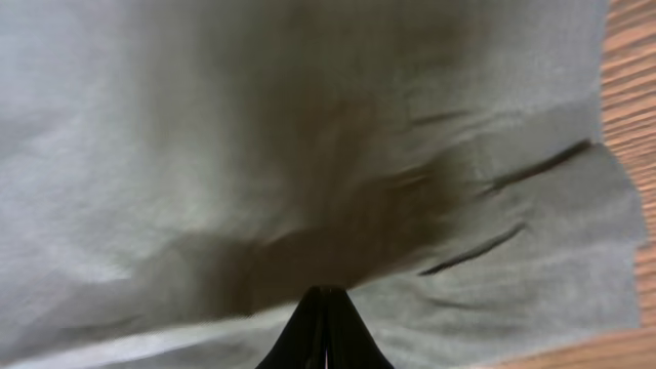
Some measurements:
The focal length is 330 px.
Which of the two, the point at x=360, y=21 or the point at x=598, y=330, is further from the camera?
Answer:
The point at x=598, y=330
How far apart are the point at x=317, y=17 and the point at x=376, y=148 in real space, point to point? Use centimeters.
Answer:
~4.7cm
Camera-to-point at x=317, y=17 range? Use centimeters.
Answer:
~9.1cm
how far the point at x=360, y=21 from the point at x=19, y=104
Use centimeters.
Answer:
~11.4cm
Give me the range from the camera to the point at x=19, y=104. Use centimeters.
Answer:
~11.0cm
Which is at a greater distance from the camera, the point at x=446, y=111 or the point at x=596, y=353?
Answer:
The point at x=596, y=353
